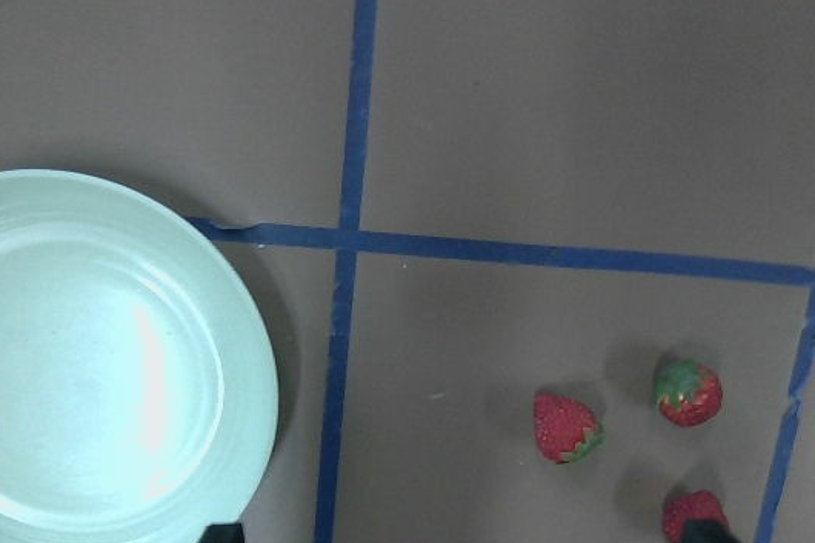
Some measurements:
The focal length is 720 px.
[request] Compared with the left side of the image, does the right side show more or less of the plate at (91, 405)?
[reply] less
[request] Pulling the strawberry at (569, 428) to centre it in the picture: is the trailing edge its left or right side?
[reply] right
